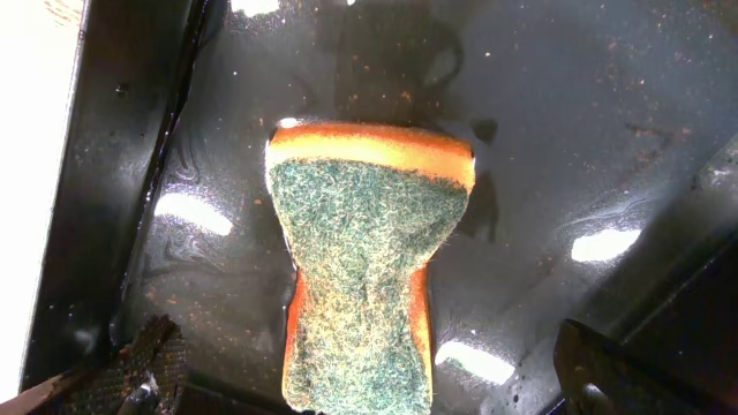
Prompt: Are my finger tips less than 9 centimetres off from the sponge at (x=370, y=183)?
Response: yes

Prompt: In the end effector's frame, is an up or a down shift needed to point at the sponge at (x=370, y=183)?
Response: up

